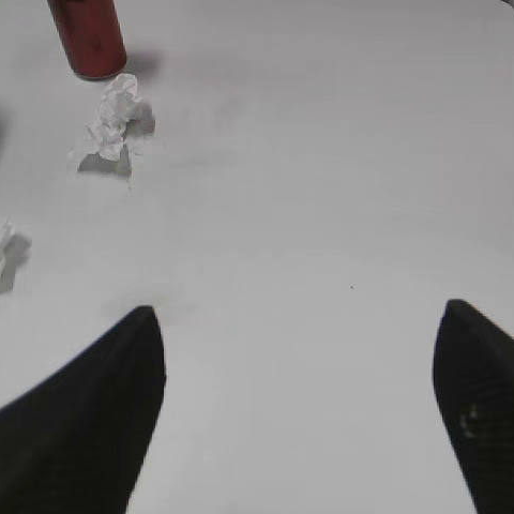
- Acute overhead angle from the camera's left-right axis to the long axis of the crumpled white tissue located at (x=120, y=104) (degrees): 80
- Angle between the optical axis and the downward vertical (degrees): 35
